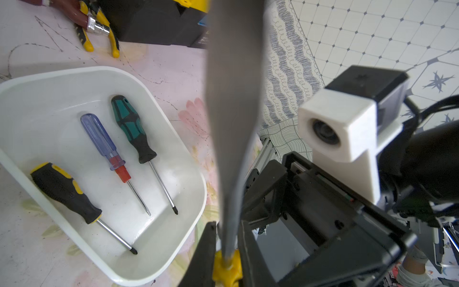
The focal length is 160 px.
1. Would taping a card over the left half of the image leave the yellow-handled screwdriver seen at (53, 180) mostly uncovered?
no
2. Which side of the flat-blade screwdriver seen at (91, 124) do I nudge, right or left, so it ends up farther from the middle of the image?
right
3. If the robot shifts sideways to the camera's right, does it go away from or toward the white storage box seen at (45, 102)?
away from
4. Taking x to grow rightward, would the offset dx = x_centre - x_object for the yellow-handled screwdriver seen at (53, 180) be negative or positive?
positive
